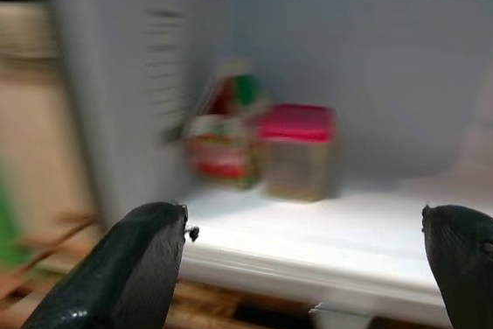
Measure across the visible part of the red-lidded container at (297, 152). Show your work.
Actual span ≈ 6.1 cm
Edge pixels: (262, 152), (334, 152)
Span in the image = 334 - 262 = 72 px
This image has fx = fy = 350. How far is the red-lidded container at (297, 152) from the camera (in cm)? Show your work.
Distance = focal length · actual span / span in the image = 350 · 6.1 / 72 = 29.7 cm
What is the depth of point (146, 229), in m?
0.074
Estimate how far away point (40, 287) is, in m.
0.259
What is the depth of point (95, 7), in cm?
20.2
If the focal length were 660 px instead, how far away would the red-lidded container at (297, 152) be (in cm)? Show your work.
Distance = focal length · actual span / span in the image = 660 · 6.1 / 72 = 55.9 cm
